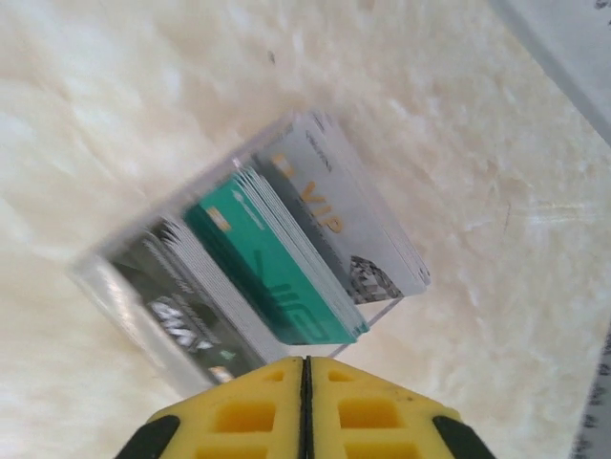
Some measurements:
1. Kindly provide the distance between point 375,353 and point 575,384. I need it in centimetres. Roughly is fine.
~23 cm
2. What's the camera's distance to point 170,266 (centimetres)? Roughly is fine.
Approximately 15 cm.
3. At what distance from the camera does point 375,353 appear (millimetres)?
Somewhere near 252 mm.
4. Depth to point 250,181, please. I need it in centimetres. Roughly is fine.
15 cm.
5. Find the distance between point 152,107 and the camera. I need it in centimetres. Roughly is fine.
Depth: 20 cm.
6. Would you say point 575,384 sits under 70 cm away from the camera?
Yep.
